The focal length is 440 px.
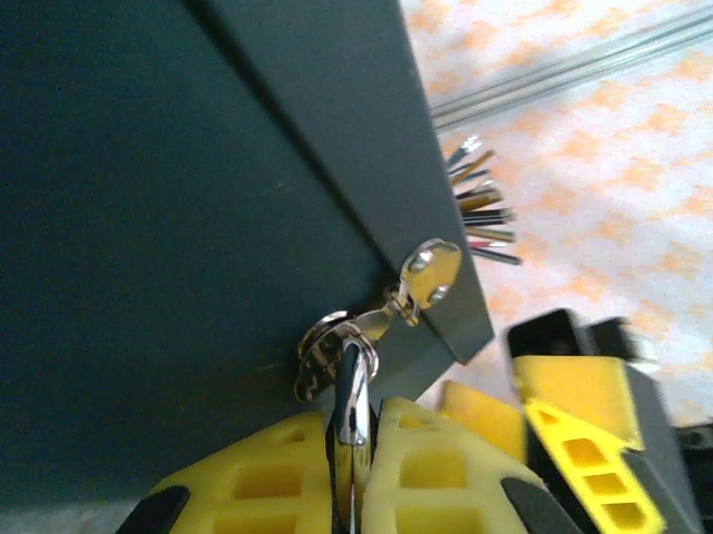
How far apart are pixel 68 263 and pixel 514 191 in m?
0.741

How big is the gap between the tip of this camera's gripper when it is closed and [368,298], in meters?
0.028

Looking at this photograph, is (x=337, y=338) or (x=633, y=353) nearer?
(x=337, y=338)

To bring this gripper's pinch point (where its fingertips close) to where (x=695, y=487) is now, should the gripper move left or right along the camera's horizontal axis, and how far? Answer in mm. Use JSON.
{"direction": "right", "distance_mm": 122}

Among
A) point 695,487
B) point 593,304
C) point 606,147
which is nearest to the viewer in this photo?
point 695,487

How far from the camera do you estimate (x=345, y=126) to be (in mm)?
60

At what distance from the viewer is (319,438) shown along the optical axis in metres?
0.076

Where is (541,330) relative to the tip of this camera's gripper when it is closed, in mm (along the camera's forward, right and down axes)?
(140, 101, -1)

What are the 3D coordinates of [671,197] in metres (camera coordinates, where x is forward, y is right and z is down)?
(0.637, 0.470, -0.104)

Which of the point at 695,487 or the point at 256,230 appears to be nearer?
the point at 256,230

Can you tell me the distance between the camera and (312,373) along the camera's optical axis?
8.6 centimetres

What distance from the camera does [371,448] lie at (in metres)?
0.073

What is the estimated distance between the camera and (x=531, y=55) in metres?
0.681

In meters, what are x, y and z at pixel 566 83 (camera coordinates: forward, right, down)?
(0.712, 0.353, -0.302)

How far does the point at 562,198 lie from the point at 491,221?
0.365 metres

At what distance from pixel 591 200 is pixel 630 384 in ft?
2.028

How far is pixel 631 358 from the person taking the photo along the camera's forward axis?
0.684ft

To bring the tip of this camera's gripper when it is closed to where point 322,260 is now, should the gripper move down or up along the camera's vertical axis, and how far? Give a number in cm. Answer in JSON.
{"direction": "up", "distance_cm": 3.6}

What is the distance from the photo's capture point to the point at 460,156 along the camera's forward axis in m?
0.461

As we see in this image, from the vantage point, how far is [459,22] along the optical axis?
601 millimetres

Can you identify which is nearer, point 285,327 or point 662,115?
point 285,327

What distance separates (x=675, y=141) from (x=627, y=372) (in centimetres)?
68.1

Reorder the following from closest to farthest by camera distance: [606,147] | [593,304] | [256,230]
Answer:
[256,230] < [593,304] < [606,147]

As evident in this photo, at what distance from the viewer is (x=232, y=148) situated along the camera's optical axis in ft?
0.174

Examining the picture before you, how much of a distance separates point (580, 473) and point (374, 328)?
0.296 ft

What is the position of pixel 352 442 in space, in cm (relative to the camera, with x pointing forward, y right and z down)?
(7.0, 0.0, 2.8)

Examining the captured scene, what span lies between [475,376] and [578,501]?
1.639 feet
